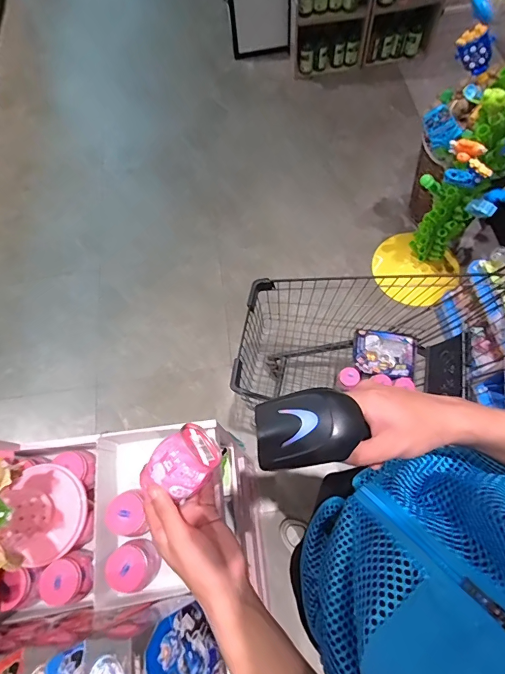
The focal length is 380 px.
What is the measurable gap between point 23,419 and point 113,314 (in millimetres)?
592

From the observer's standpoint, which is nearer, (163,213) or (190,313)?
(190,313)

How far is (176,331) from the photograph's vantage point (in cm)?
175.1

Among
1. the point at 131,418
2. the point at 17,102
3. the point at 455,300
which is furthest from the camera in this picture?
the point at 17,102

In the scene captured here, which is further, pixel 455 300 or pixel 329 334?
pixel 329 334

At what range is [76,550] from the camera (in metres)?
0.577

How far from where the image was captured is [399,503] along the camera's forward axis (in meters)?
0.383

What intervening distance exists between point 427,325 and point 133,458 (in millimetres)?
936

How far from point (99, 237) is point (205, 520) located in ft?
5.968

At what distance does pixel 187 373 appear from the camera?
173.5cm

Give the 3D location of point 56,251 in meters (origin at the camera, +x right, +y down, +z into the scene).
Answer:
(-0.991, -0.432, 1.943)

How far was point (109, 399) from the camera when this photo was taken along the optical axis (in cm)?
172.0

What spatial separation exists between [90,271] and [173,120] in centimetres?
110.6

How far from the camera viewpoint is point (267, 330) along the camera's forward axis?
127.4 centimetres

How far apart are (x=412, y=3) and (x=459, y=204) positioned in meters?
1.470

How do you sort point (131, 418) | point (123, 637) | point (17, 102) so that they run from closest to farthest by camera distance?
point (123, 637)
point (131, 418)
point (17, 102)

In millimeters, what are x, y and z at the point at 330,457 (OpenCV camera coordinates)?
(69, 108, 344)

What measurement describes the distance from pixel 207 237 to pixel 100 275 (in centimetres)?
55.6

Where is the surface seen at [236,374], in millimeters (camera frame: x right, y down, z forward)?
(-40, 92, 952)

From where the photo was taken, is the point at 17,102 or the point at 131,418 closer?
the point at 131,418

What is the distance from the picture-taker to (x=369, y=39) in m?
2.142

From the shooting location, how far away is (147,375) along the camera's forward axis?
1.743 metres

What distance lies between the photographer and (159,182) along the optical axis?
6.731 feet
